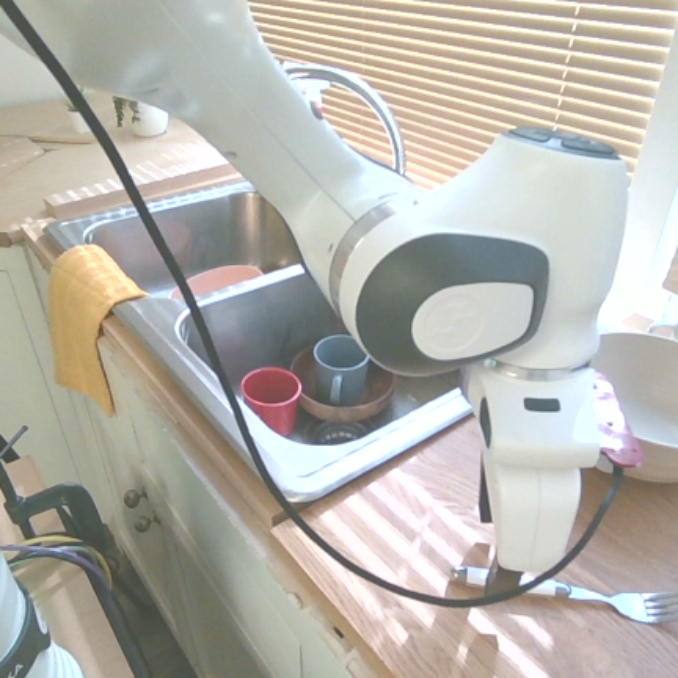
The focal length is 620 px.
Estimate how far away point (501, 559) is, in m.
0.394
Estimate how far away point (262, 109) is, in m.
0.358
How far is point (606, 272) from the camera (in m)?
0.355
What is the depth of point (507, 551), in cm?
38.9
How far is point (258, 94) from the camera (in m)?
0.352
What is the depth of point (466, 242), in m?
0.319
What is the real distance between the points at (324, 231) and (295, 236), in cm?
3.7
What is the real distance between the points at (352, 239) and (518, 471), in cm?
17.2
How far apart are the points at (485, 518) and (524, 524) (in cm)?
19.3
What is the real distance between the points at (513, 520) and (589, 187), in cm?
19.6
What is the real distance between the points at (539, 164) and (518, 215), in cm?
2.8
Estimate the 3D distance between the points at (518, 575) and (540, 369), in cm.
17.3
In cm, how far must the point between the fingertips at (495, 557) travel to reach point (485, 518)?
4.1
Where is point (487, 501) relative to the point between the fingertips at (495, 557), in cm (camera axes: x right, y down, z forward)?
-0.1, -4.4, 2.0
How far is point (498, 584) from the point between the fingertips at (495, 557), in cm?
6.1
